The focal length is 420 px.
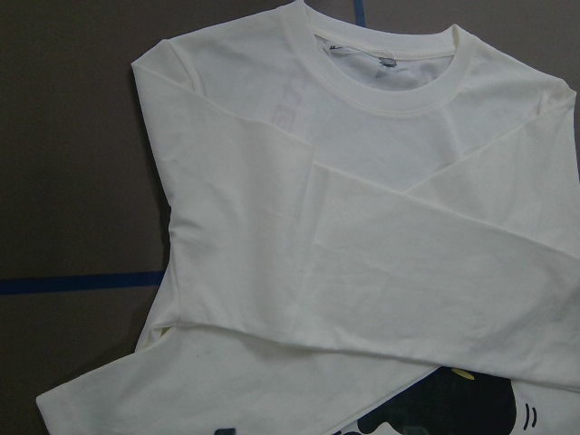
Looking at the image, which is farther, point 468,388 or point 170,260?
point 468,388

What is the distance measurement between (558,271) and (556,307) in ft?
0.114

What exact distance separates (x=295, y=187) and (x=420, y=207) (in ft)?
0.384

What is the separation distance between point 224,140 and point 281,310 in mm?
139

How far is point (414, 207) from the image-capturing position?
37.2 centimetres

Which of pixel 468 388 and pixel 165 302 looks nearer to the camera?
pixel 165 302

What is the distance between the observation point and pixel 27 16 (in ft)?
1.002

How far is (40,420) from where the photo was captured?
26.3 cm

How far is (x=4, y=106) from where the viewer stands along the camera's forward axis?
0.290 m

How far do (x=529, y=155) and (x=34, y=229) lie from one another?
44.9cm

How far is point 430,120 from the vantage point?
40.2 centimetres

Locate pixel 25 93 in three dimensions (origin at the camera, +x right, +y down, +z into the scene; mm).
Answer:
(-186, -89, 295)

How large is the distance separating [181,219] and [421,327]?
0.702 ft

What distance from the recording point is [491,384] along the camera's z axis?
36.2 cm

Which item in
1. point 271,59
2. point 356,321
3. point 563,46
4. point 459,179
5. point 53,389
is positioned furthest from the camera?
point 563,46

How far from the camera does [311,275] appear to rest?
1.085 feet

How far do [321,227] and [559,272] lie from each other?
247 millimetres

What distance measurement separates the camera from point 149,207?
1.012 feet

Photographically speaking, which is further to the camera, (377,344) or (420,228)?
(420,228)

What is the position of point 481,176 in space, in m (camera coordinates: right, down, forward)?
(0.182, -0.042, 0.402)

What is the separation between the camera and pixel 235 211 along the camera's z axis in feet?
1.058

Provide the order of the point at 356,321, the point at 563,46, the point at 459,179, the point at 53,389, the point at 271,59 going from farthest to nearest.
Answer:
the point at 563,46, the point at 459,179, the point at 271,59, the point at 356,321, the point at 53,389

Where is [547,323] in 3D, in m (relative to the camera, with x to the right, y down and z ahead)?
(0.241, 0.098, 0.394)
